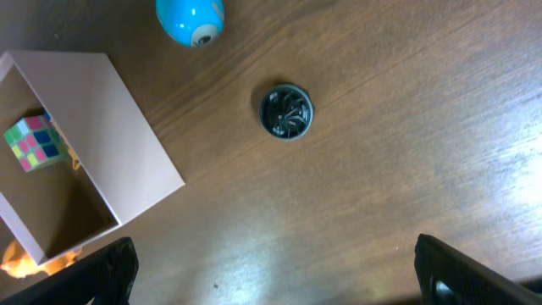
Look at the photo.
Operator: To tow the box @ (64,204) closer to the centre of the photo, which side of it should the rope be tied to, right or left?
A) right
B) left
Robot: A
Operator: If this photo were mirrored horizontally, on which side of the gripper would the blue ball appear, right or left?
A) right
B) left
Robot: A
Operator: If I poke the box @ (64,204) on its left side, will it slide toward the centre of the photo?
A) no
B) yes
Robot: B
